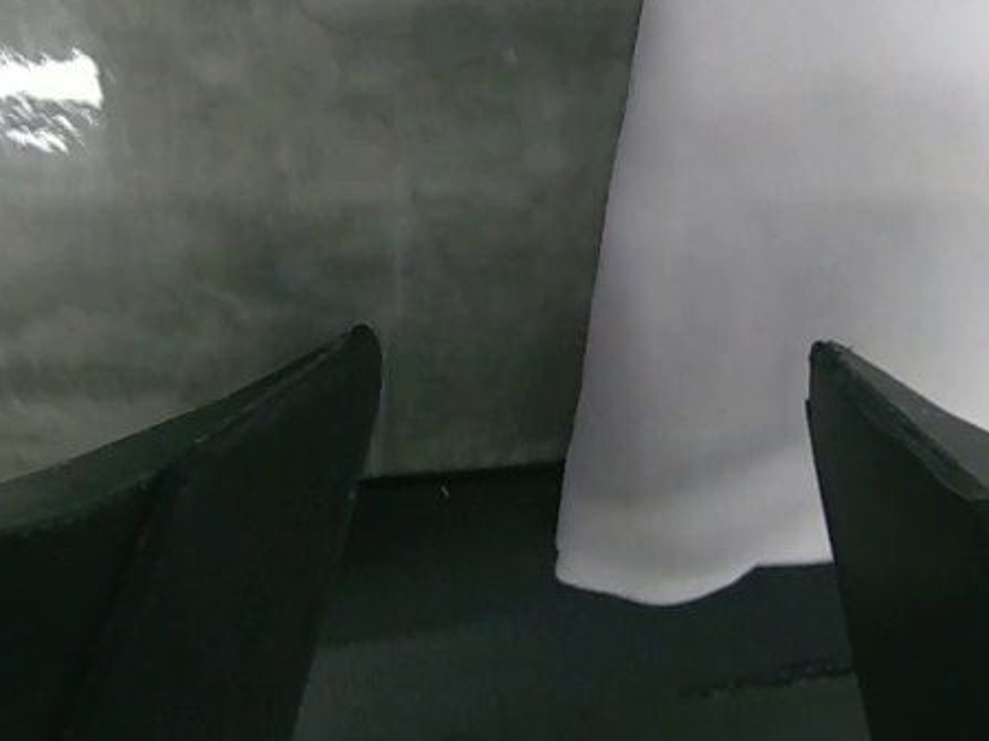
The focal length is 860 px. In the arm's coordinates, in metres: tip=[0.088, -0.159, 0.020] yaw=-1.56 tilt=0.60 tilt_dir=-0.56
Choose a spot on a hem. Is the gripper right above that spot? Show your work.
Hem: at (671, 546)
Where the gripper would land: (565, 320)
Gap right in the image ≈ 0.021 m
Gap up in the image ≈ -0.055 m
Image right, in the arm's axes = (cos(yaw), sin(yaw)) = (cos(-1.56), sin(-1.56)) = (0.011, -1.000)
Image up, in the arm's axes = (-sin(yaw), cos(yaw)) = (1.000, 0.011)
Move = gap right · image right + gap up · image up = 0.021 · (0.011, -1.000) + (-0.055) · (1.000, 0.011) = (-0.055, -0.022) m
Goal = tip + move = (0.088, -0.159) + (-0.055, -0.022) = (0.033, -0.181) m
Distance to move = √((-0.055)² + (-0.022)²) = 0.059 m
Lined up (within 0.02 m)? 0.059 ≥ 0.02, so no
